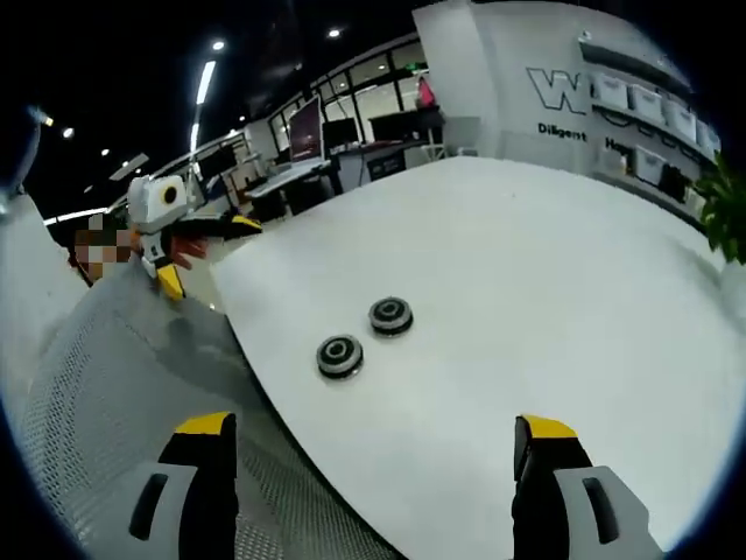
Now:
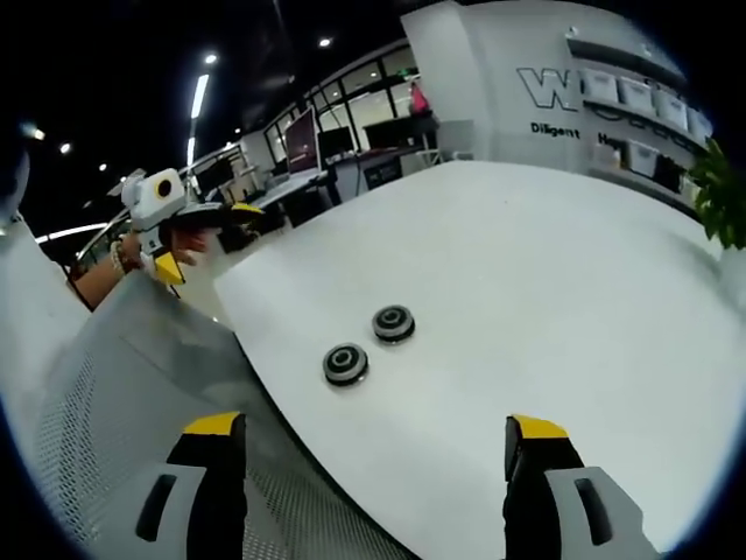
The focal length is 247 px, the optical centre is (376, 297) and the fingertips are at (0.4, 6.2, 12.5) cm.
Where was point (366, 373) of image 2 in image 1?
[360, 365]
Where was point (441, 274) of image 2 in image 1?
[442, 268]
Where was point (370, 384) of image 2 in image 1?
[364, 377]
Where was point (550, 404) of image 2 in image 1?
[549, 403]
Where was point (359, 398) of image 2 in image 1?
[353, 391]
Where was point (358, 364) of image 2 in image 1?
[353, 356]
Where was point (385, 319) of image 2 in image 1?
[382, 311]
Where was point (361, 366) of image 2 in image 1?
[356, 359]
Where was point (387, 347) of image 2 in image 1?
[383, 339]
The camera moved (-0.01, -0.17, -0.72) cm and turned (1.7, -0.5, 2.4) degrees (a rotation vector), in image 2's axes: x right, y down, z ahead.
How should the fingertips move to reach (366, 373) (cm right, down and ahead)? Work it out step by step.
Same point in image 1: (360, 365)
Lens distortion: small
Without the rotation = (360, 365) rotated by (-1.7, 0.5, -2.4) degrees = (365, 373)
Shift in x = 365 - 366 = -1 px, too small to triangulate
Estimated depth ≈ 22.5 cm
Right of the camera ≈ -0.9 cm
Down from the camera ≈ 7.2 cm
From the fingertips = (right, down, depth) - fingertips = (-0.9, 7.2, 22.5) - (0.4, 6.2, 12.5) = (-1.3, 1.0, 10.0) cm
Would the fingertips close on that exact spot? no
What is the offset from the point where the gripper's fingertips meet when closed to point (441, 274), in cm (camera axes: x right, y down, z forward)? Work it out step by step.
Same point in image 1: (442, 268)
Lens distortion: small
Without the rotation = (442, 268) rotated by (-1.7, 0.5, -2.4) degrees = (443, 273)
Shift in x = 443 - 441 = 2 px, too small to triangulate
Estimated depth ≈ 32.1 cm
Right of the camera ≈ 8.7 cm
Down from the camera ≈ -3.0 cm
From the fingertips = (right, down, depth) - fingertips = (8.7, -3.0, 32.1) - (0.4, 6.2, 12.5) = (8.3, -9.2, 19.6) cm
Would the fingertips close on that exact spot? no
